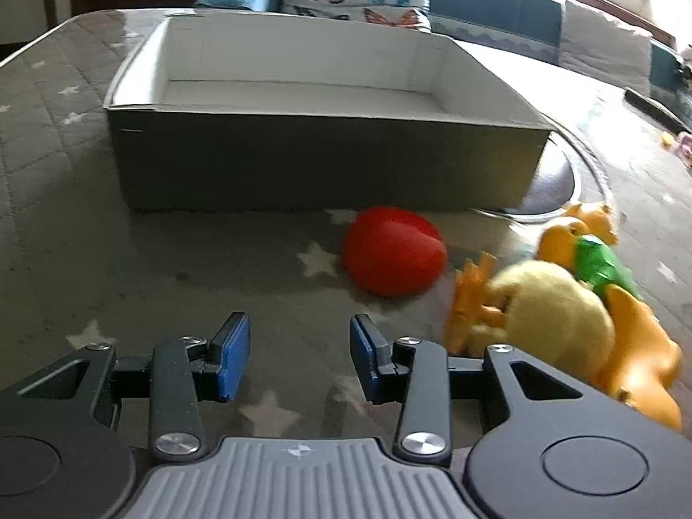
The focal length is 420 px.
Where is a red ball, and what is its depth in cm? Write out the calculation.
Pixel: (394, 253)
Opposite edges: (347, 232), (440, 274)
Apparent size = √((440 − 347)² + (274 − 232)²) = 102 px
True size ≈ 5.9 cm
Depth = focal length × true size ÷ apparent size = 420 × 5.9 ÷ 102 = 24.3 cm
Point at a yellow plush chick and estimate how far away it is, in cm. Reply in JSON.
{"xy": [554, 319], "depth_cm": 16.8}
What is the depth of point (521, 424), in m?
0.06
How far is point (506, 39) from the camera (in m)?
1.71
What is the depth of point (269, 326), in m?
0.21
